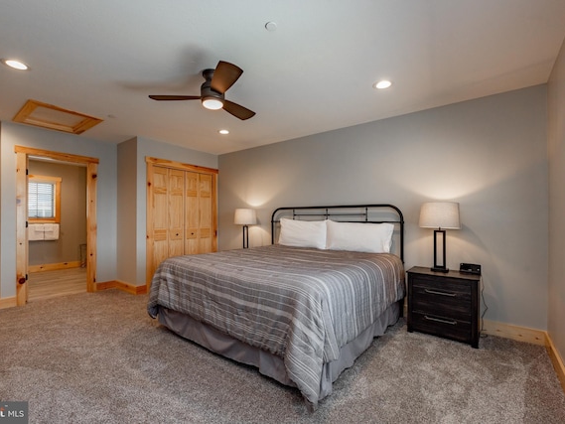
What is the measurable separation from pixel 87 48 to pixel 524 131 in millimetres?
3989

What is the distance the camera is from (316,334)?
5.79 ft

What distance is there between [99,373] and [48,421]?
51 centimetres

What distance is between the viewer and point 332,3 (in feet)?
5.63

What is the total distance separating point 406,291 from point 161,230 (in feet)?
12.7

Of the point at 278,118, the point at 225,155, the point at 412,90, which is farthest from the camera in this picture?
the point at 225,155

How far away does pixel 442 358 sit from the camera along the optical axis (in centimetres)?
240

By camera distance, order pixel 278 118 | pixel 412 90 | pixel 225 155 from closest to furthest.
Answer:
pixel 412 90 → pixel 278 118 → pixel 225 155

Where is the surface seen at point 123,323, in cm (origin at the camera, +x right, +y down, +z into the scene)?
(-181, 127, 315)

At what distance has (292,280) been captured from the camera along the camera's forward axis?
79.8 inches

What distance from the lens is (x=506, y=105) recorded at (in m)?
2.92

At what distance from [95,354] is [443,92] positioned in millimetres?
4165

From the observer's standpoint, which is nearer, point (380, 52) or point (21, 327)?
point (380, 52)

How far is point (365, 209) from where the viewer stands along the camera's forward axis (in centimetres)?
386

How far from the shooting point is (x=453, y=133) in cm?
321

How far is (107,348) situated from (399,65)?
143 inches

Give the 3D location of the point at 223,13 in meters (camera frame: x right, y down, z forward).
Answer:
(-0.38, -1.27, 1.78)

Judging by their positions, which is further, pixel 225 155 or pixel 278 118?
pixel 225 155

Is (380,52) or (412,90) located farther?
(412,90)

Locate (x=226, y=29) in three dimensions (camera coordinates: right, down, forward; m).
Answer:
(-0.39, -1.27, 1.93)

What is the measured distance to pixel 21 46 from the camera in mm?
2074

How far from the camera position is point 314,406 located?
67.7 inches

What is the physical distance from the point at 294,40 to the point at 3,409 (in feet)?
10.1
